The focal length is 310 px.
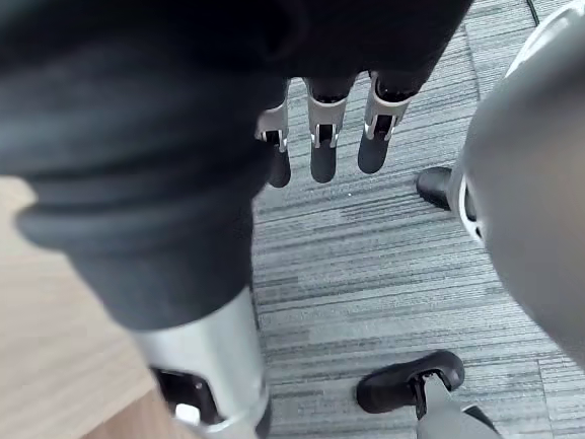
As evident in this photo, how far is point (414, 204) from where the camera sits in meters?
0.57

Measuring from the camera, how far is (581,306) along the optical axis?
115mm

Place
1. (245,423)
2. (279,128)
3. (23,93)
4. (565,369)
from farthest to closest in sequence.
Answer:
1. (565,369)
2. (279,128)
3. (245,423)
4. (23,93)

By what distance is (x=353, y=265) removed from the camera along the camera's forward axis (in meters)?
0.58

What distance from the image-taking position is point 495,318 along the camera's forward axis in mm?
532

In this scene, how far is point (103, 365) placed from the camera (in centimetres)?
36.3

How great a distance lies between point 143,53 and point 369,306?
22.82 inches

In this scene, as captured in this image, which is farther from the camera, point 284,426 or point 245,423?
point 284,426

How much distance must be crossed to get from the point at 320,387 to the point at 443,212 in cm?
39.8

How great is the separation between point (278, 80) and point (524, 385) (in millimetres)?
676

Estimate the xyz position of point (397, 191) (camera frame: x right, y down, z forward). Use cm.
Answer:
(19.4, -5.2, 57.4)

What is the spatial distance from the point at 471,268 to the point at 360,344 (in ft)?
0.79

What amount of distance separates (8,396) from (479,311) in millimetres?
640

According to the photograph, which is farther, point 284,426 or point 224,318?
point 284,426

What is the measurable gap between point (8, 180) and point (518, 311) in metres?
0.73

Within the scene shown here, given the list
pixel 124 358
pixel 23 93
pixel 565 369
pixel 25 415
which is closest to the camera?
pixel 23 93

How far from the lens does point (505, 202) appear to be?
140mm

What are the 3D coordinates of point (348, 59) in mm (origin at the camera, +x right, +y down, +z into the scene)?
(13, -37, 74)

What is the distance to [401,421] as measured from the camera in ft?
1.78

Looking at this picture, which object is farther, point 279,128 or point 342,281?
point 342,281

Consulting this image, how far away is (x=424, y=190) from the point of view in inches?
21.43

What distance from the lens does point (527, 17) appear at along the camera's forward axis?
54.5 centimetres

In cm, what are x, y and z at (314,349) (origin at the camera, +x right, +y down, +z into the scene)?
(4.3, 24.9, 58.3)
